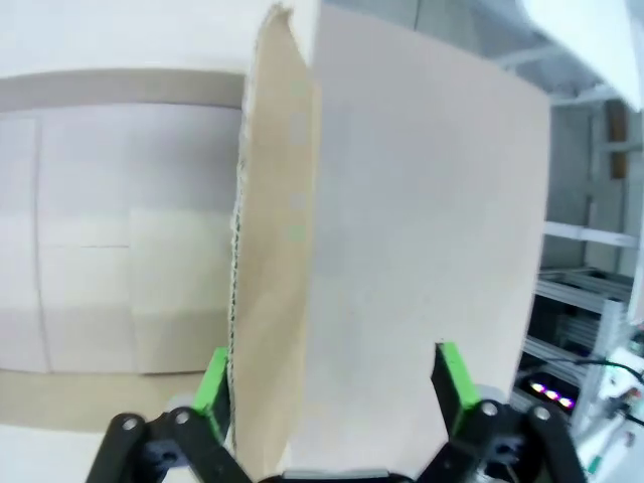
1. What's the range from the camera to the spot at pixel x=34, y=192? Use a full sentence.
Relative to the camera, the spot at pixel x=34, y=192 sits at a depth of 9.6 inches.
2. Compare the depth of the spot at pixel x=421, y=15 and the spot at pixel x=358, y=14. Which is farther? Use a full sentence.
Of the spot at pixel x=421, y=15 and the spot at pixel x=358, y=14, the camera is farther from the spot at pixel x=421, y=15.
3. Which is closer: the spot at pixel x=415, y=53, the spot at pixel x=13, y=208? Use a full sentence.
Of the spot at pixel x=415, y=53 and the spot at pixel x=13, y=208, nearest the camera position is the spot at pixel x=13, y=208.
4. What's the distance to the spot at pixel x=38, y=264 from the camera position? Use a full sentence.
The estimated depth of the spot at pixel x=38, y=264 from the camera is 10.0 inches.
